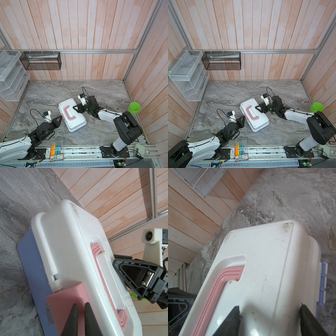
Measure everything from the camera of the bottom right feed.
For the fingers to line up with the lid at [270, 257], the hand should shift 0.5 cm to the right.
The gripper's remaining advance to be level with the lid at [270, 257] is 3.1 cm.
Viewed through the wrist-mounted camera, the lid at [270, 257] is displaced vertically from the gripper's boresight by 3.5 cm up.
